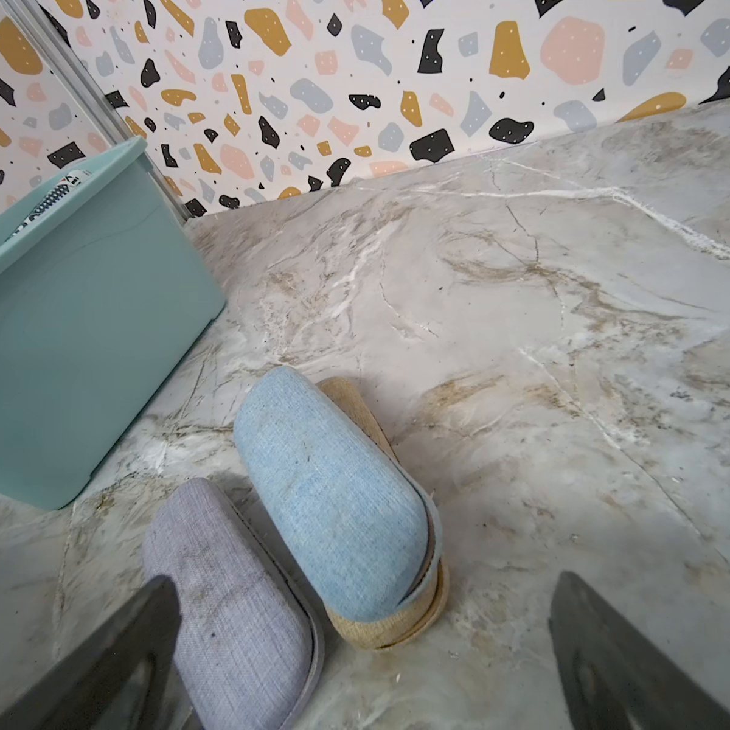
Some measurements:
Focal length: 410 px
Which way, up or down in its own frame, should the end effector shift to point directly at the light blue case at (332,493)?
down

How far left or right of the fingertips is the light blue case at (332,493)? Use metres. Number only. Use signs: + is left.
0.016

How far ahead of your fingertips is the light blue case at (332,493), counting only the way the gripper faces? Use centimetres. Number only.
7.9

